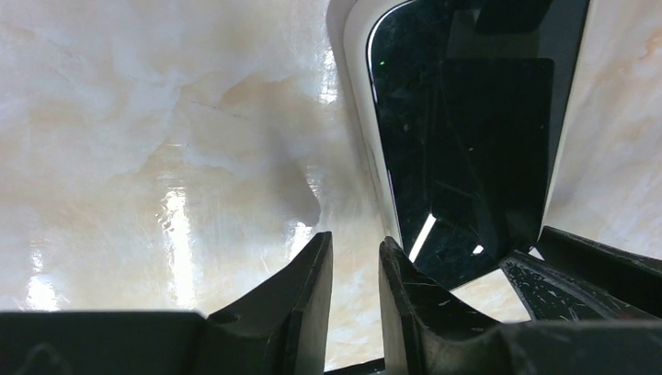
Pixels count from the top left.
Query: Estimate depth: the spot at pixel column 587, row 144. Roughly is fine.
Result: 18 centimeters.
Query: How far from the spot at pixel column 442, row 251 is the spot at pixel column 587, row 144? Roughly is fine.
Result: 9 centimeters.
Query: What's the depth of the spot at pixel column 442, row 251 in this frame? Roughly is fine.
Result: 17 centimeters.
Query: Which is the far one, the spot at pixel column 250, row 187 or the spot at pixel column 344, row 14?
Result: The spot at pixel column 250, row 187.
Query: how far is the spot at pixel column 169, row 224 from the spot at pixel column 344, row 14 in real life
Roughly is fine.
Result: 8 centimeters.
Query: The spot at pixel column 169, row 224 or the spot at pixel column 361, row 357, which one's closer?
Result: The spot at pixel column 169, row 224.
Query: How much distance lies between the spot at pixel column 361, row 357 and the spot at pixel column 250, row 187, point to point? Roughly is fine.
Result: 16 centimeters.
